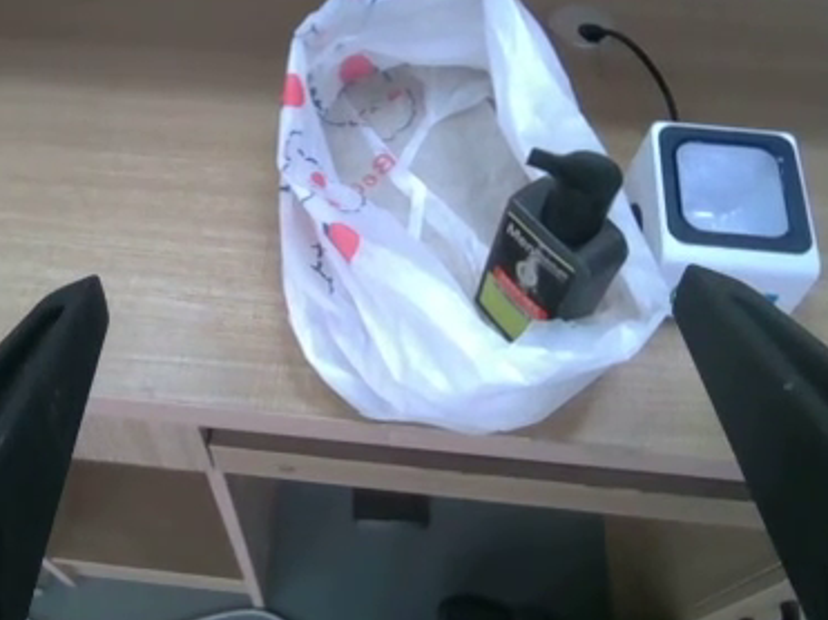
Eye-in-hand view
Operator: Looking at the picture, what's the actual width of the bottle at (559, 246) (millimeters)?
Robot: Around 65 mm across.
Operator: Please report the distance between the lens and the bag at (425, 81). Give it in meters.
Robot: About 0.560 m from the camera.
